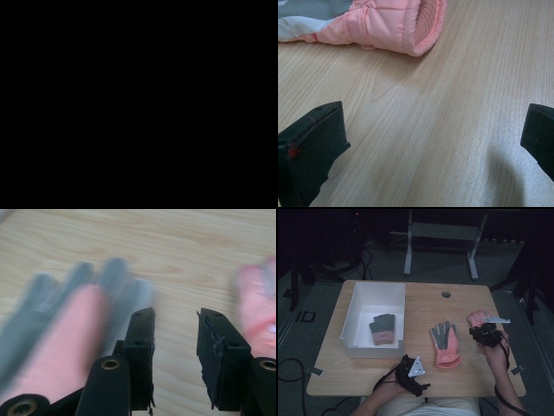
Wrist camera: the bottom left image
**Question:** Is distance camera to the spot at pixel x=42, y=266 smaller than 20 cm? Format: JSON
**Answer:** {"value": false}

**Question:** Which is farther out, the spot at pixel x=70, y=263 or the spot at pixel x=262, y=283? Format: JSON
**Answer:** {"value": "spot at pixel x=70, y=263"}

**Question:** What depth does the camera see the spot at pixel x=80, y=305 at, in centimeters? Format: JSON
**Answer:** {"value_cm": 17}

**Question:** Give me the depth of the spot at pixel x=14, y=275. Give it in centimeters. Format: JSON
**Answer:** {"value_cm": 26}

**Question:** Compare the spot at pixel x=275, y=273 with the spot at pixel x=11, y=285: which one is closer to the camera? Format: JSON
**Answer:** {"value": "spot at pixel x=275, y=273"}

